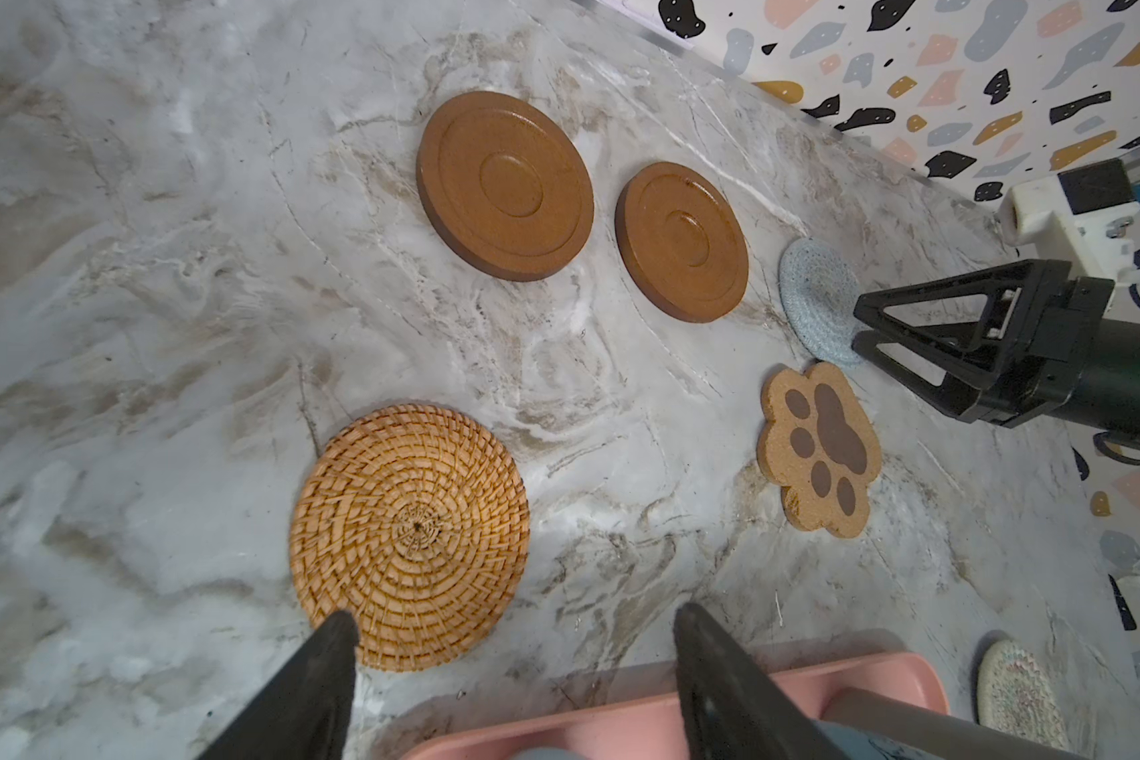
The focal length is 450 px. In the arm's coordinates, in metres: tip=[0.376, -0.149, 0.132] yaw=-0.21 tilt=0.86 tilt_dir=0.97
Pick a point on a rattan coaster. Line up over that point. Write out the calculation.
Rattan coaster: at (412, 515)
Going straight down, the gripper lands at: (405, 578)
Offset right in the picture ~ 0.001 m
Offset up in the picture ~ 0.025 m
Picture right, in the arm's axes = (cos(yaw), sin(yaw)) = (cos(-0.21), sin(-0.21)) = (0.978, -0.208)
Picture up, in the arm's axes = (-sin(yaw), cos(yaw)) = (0.208, 0.978)
Move = offset right * picture right + offset up * picture up = 0.001 * (0.978, -0.208) + 0.025 * (0.208, 0.978) = (0.006, 0.024) m
New position = tip + move = (0.376, -0.149) + (0.006, 0.024) = (0.382, -0.125) m
Length of the move = sqrt(0.006**2 + 0.024**2) = 0.025 m
Lined up to begin with (within 0.02 m)? 0.025 >= 0.02, so no
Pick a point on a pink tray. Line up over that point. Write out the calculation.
Pink tray: at (626, 730)
Going straight down, the gripper lands at: (405, 578)
Offset right in the picture ~ 0.113 m
Offset up in the picture ~ -0.070 m
Picture right, in the arm's axes = (cos(yaw), sin(yaw)) = (cos(-0.21), sin(-0.21)) = (0.978, -0.208)
Picture up, in the arm's axes = (-sin(yaw), cos(yaw)) = (0.208, 0.978)
Move = offset right * picture right + offset up * picture up = 0.113 * (0.978, -0.208) + (-0.070) * (0.208, 0.978) = (0.096, -0.092) m
New position = tip + move = (0.376, -0.149) + (0.096, -0.092) = (0.472, -0.241) m
Length of the move = sqrt(0.096**2 + (-0.092)**2) = 0.133 m
Lined up to begin with (within 0.02 m)? 0.133 >= 0.02, so no
